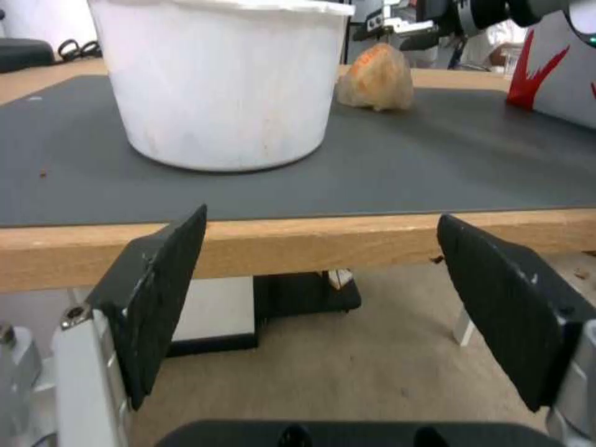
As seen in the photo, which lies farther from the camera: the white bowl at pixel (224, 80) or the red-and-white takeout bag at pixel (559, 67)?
The red-and-white takeout bag
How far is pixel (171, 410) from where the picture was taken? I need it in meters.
0.940m
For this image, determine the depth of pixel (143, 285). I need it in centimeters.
8.4cm
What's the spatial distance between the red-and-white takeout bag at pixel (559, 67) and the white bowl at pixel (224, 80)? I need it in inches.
18.4in
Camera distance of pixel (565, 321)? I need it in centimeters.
7.1cm
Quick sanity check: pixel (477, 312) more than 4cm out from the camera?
Yep
